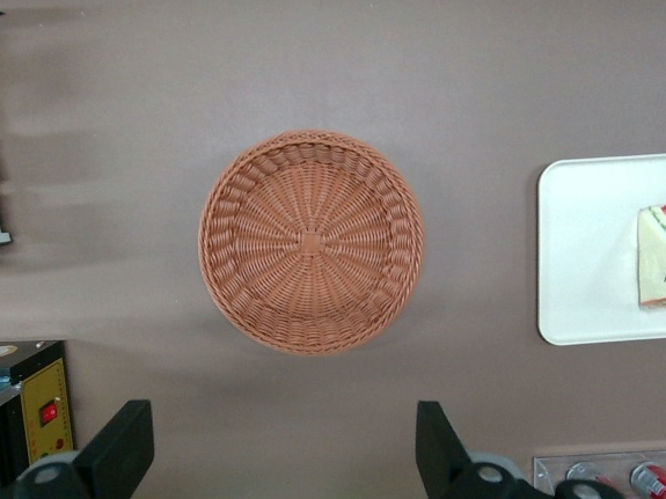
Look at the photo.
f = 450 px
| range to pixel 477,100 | 627 mm |
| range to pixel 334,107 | 620 mm |
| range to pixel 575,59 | 627 mm |
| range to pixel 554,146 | 637 mm |
